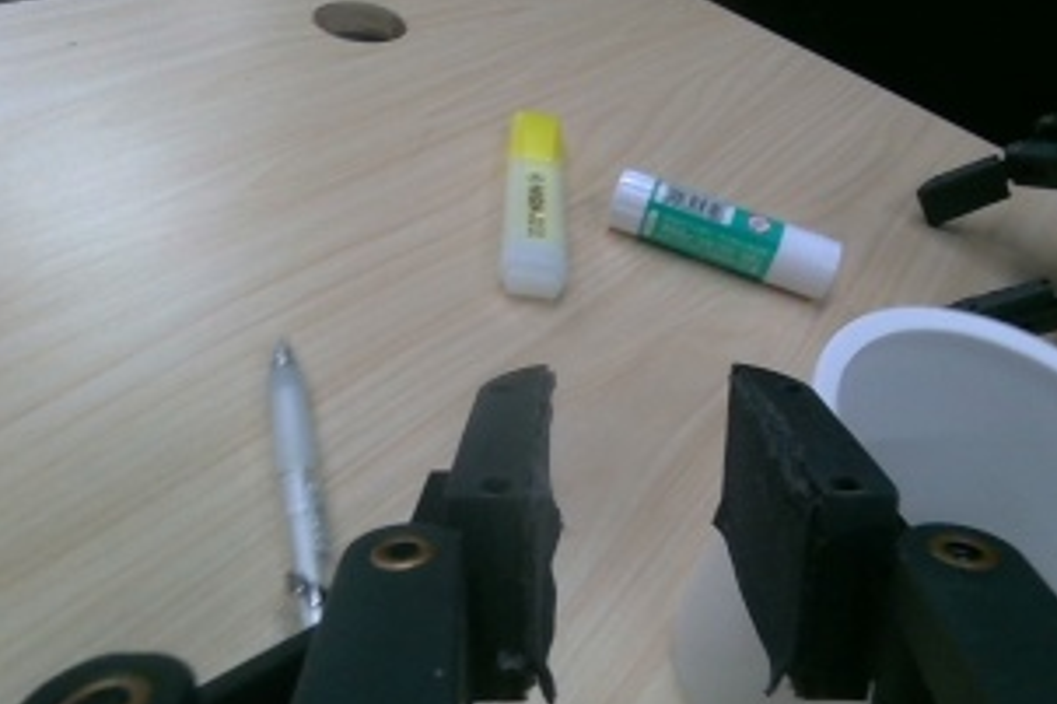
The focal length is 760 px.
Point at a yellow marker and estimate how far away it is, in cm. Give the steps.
Pixel: (533, 246)
Endpoints: (505, 206), (561, 206)
Size in pixels = 561 - 505 = 56 px
Actual size ≈ 2.3 cm
Depth = focal length * actual size / size in pixels = 760 * 2.3 / 56 = 31.2 cm
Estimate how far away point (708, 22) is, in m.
0.515
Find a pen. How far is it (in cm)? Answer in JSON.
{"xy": [295, 457], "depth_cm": 21.4}
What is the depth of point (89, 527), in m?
0.198
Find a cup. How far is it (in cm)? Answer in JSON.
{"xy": [1023, 453], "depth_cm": 18.2}
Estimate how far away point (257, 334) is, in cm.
25.4
